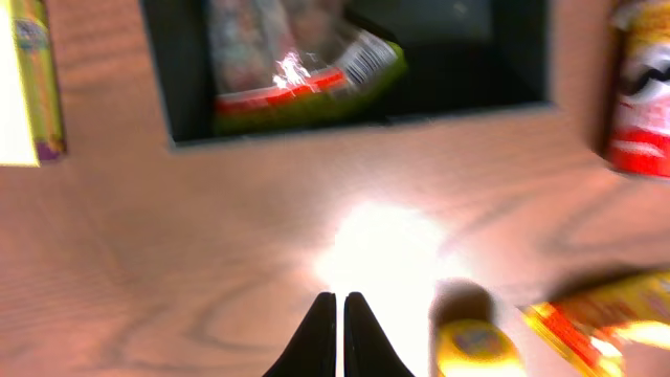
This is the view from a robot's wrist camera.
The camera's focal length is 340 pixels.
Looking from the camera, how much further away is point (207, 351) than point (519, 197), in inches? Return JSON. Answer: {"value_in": 2}
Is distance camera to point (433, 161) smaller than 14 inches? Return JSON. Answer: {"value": true}
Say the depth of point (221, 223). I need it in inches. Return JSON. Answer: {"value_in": 11}
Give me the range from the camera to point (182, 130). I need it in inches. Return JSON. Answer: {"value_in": 7}
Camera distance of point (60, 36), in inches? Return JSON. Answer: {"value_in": 10}
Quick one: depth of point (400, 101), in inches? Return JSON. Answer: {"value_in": 9}
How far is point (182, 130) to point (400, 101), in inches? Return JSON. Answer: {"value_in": 6}
